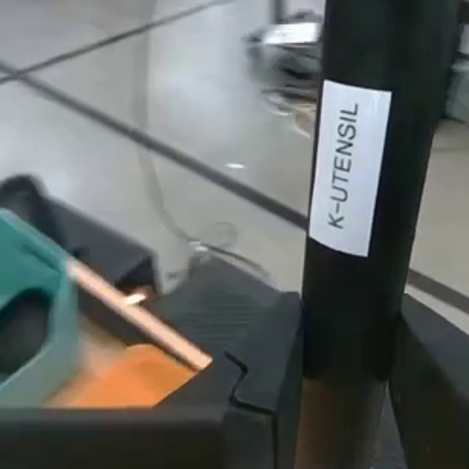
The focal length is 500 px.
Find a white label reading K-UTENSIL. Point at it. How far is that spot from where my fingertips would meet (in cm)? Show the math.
Where the fingertips would meet: at (353, 313), depth ≈ 10.9 cm
White label reading K-UTENSIL: at (356, 106), depth ≈ 7.7 cm
Ahead = object depth - fingertip depth = 7.7 - 10.9 = -3.2 cm
Right of the fingertips ≈ -0.3 cm
Down from the fingertips ≈ -3.8 cm
Distance = √(ahead² + right² + down²) = √((-3.2)² + (-0.3)² + (-3.8)²) = 5.0 cm
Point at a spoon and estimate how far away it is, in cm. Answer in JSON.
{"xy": [6, 341], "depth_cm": 46.4}
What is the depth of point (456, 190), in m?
2.13
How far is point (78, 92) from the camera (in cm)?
261.1
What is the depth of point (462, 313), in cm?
165.0
